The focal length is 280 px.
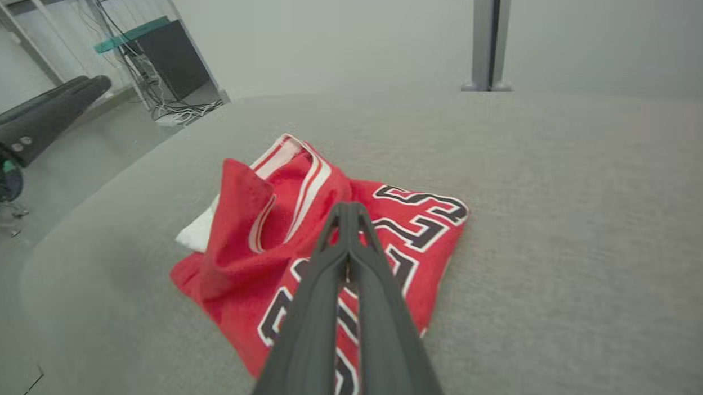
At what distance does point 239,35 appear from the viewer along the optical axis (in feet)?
2.990

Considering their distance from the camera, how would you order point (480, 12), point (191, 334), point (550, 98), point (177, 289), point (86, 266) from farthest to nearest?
1. point (480, 12)
2. point (550, 98)
3. point (86, 266)
4. point (177, 289)
5. point (191, 334)

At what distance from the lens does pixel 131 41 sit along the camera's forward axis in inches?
60.92

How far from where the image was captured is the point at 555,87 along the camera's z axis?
1.816 ft

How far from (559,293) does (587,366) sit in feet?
0.123

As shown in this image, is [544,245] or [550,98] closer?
[544,245]

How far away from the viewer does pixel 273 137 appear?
38.1 centimetres

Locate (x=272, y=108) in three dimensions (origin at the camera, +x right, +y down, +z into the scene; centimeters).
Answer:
(-14.1, -15.9, 48.8)

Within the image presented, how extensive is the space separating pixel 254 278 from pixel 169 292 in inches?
4.64

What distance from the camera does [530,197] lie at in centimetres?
20.2

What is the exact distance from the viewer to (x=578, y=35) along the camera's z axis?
47.9 cm

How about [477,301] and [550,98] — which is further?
[550,98]

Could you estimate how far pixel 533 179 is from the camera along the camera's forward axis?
0.214 meters

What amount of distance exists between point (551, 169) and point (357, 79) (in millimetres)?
667

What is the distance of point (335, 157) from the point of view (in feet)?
0.986

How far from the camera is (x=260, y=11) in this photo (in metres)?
0.802

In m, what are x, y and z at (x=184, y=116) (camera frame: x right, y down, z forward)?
(-0.988, -0.485, 1.615)

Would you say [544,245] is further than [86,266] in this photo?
No

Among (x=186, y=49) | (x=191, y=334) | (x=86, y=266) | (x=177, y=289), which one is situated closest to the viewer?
(x=191, y=334)

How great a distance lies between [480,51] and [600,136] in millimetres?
440

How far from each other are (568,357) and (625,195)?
0.127m

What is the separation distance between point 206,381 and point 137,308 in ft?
0.344

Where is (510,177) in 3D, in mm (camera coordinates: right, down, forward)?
(128, -16, 221)
